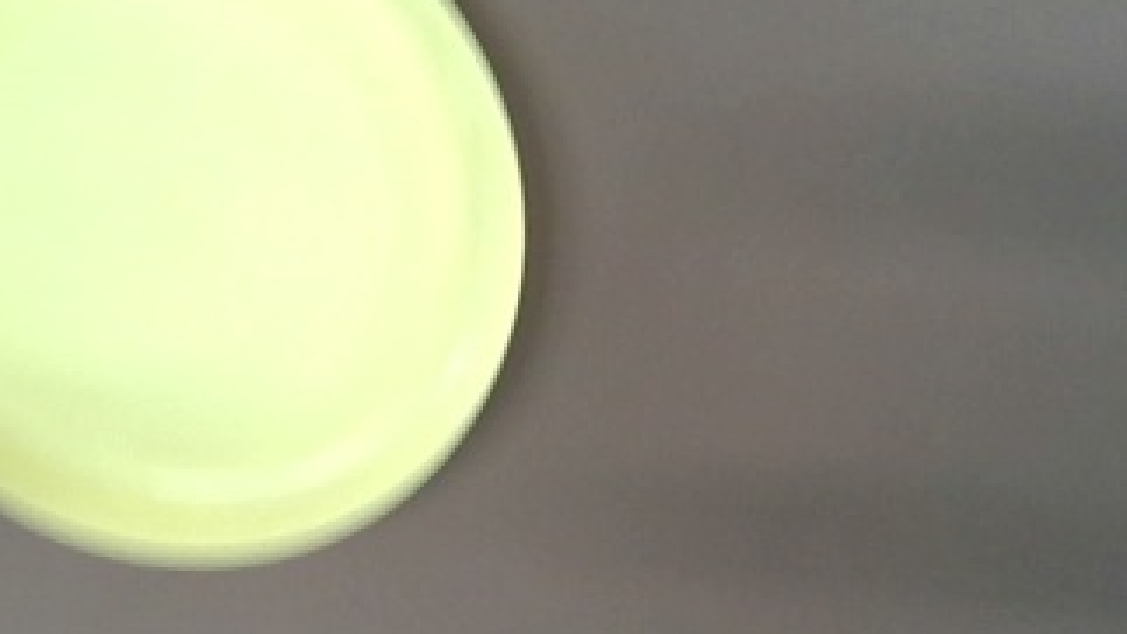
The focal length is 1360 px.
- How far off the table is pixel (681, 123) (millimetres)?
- 0 mm
